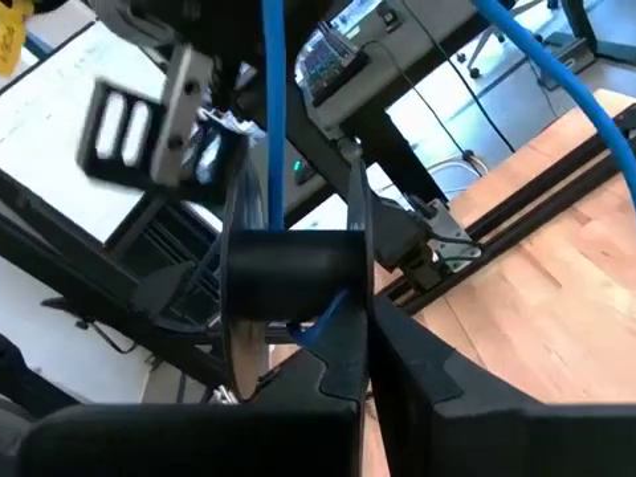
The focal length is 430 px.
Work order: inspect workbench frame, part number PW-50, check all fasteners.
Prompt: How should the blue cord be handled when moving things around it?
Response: Gently, without snagging or kinking it.

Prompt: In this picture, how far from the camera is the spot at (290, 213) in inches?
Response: 35.9

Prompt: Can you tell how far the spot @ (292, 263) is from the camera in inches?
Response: 4.6

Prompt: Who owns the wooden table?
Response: Can't tell from the photo.

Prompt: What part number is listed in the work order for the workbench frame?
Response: PW-50

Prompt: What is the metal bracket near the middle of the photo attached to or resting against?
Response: The metal bracket is next to a dark rail that runs along the wooden surface.

